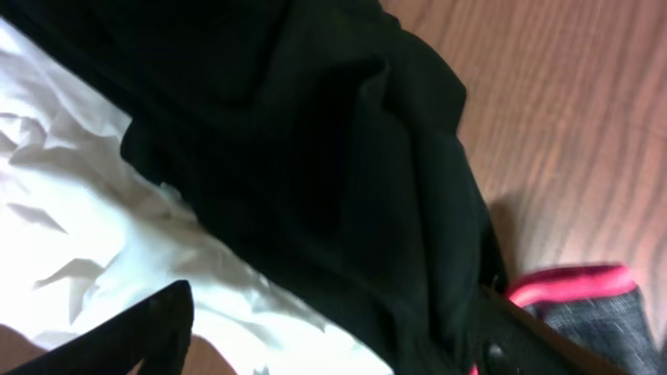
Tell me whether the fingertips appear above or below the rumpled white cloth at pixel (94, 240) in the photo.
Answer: Below.
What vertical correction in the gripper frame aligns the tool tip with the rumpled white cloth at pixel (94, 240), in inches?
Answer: 1.0 in down.
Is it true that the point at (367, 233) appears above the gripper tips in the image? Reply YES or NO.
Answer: YES.
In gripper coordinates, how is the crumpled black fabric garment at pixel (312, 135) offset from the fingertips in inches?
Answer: 0.4 in to the left, 0.9 in up and 3.9 in forward.
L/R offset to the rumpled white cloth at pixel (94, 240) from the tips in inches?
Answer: 4.7 in to the left.
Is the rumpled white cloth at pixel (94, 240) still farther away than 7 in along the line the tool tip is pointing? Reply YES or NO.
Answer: NO.
